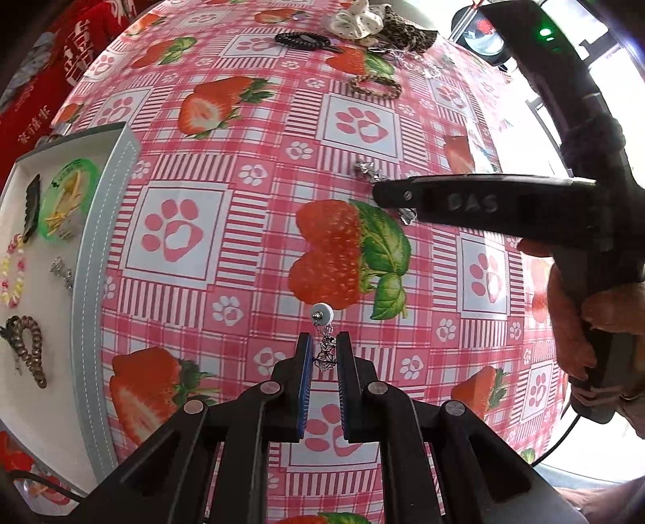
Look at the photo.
the tablecloth @ [186, 230] z distance from camera (mm): 144
the dangling earring @ [325, 339] z distance from camera (mm): 126
point [239, 73] z distance from camera (mm): 174
point [412, 101] z distance from camera (mm): 213
point [449, 251] z distance from camera (mm): 184
point [315, 374] z distance from camera (mm): 148
